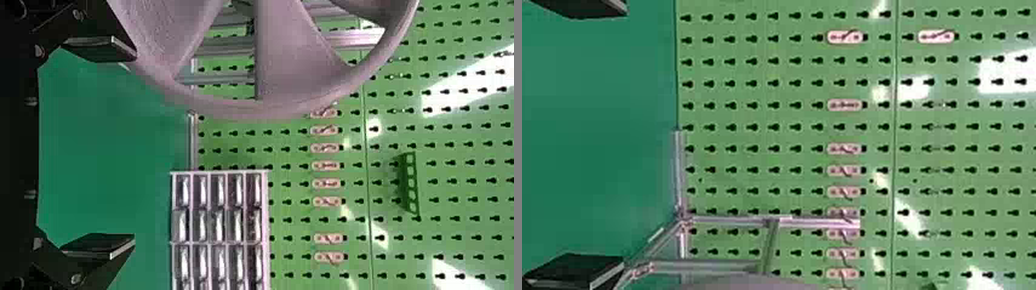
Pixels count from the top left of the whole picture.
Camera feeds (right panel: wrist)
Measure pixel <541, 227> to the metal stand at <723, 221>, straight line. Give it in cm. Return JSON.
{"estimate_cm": 42.9}
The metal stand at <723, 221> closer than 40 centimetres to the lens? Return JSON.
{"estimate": false}
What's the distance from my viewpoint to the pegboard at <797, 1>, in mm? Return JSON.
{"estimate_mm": 722}
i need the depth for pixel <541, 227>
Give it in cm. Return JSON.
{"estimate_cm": 37.4}
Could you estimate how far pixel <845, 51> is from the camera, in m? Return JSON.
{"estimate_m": 0.728}
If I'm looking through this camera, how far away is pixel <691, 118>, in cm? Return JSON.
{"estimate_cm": 76.7}
